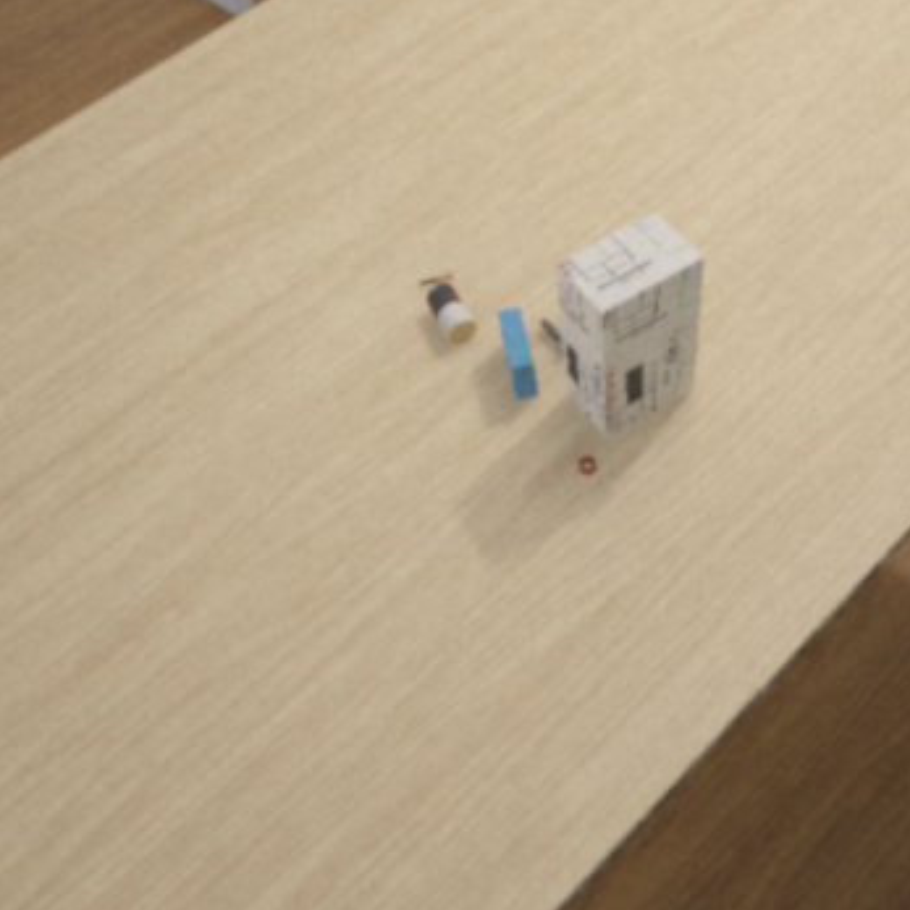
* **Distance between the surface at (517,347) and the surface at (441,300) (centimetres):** 12.1
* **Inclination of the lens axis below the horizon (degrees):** 56
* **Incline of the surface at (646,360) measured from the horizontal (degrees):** 90
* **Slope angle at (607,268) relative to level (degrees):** 0
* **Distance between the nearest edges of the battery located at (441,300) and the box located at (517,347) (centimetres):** 2.9
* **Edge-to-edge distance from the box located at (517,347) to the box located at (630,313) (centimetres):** 2.8
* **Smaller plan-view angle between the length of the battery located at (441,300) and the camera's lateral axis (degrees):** 67
